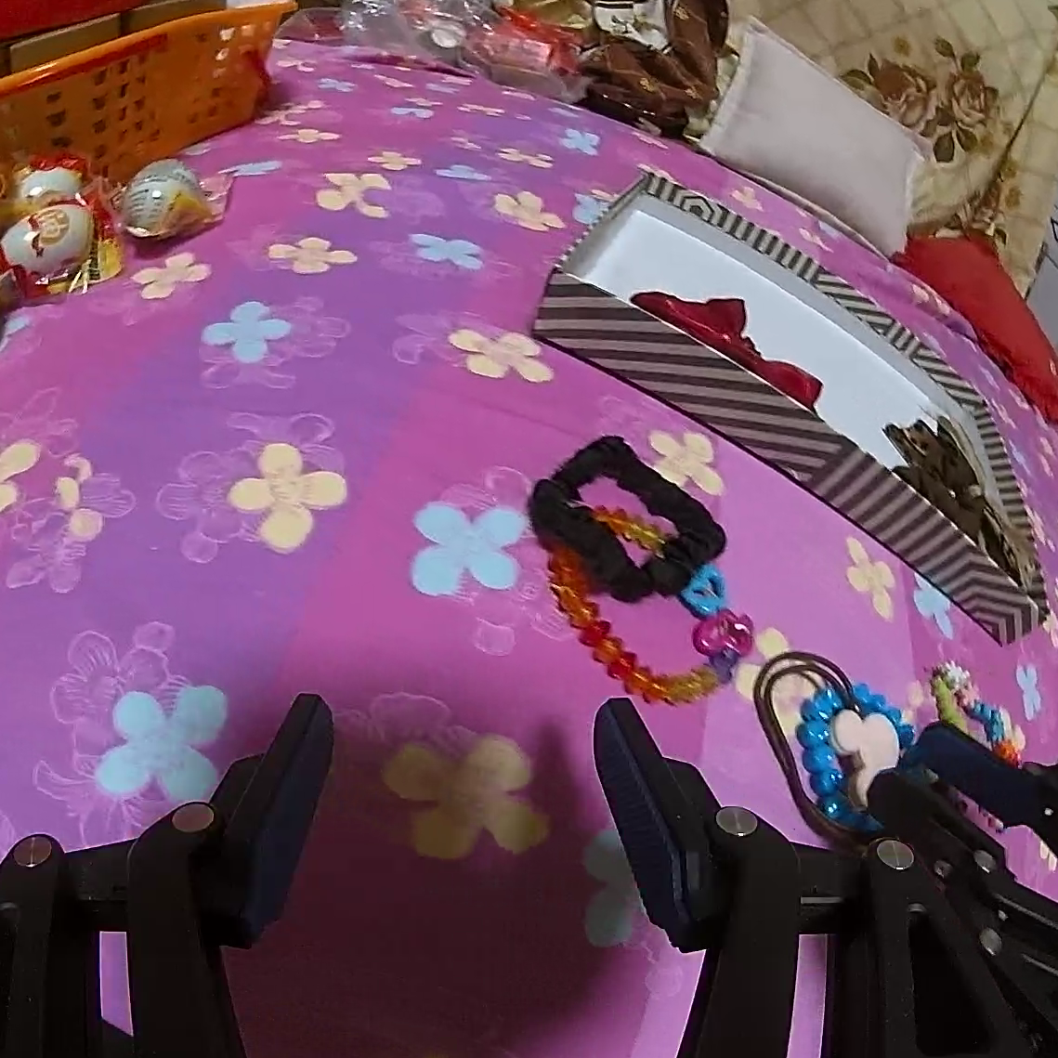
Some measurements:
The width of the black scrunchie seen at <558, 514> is 5.8 cm.
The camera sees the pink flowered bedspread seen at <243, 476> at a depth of 18.0 cm.
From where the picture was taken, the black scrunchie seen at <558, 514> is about 17.8 cm away.
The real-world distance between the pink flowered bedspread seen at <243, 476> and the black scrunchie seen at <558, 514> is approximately 10.4 cm.
